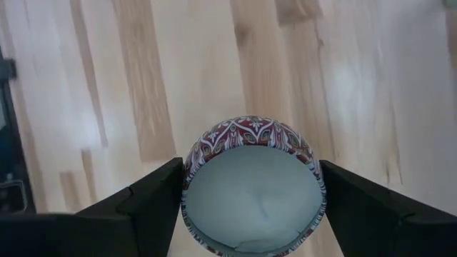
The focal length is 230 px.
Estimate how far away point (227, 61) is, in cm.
23.2
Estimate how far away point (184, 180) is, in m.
0.095
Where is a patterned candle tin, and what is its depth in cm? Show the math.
Position in the image: (251, 187)
Edge pixels: (183, 186), (324, 186)
Size in the image = 324 - 183 = 141 px
True size ~ 5.7 cm
Distance from the camera = focal length * true size / size in the image = 230 * 5.7 / 141 = 9.3 cm
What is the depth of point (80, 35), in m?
0.270
